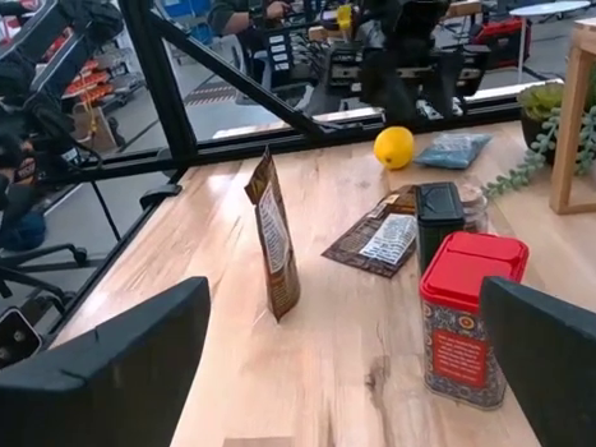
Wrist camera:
how much to nudge the hand left or right for the packet at (x=263, y=190)
Use millimeters. Roughly is fine. Tell me briefly.
Should be 43 mm left.
How far is the packet at (x=263, y=190) beyond where the jaws currently end, along the gripper axis in millimeters? Roughly is fine. Tell me briefly.
188 mm ahead.
